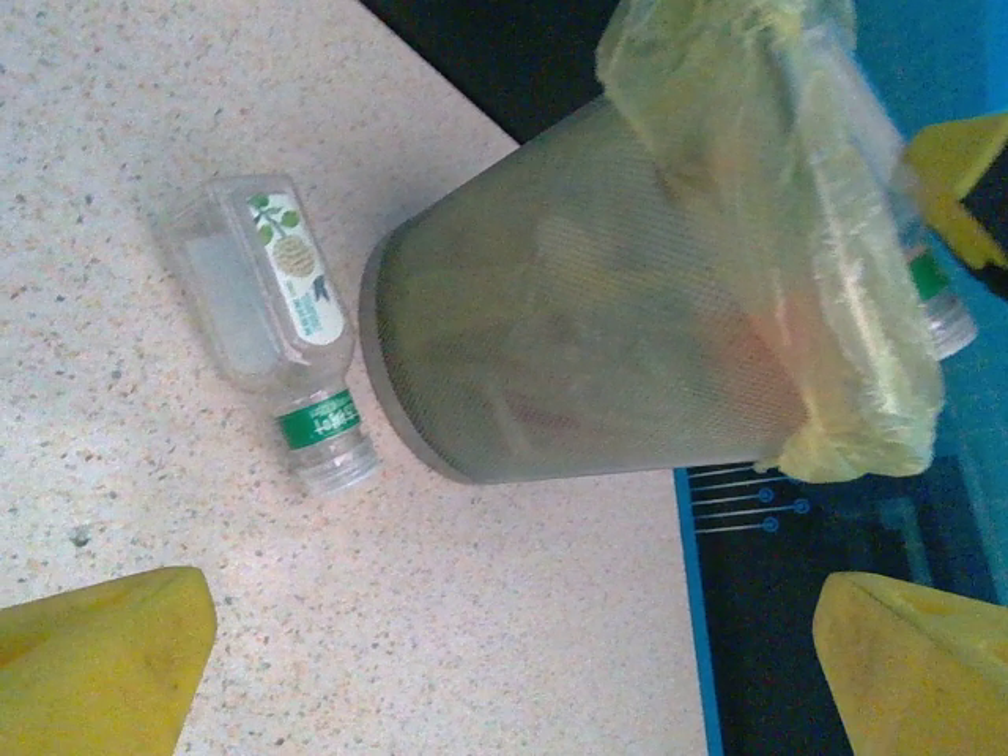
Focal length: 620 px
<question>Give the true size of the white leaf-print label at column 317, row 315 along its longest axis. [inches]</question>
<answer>~3.0 in</answer>
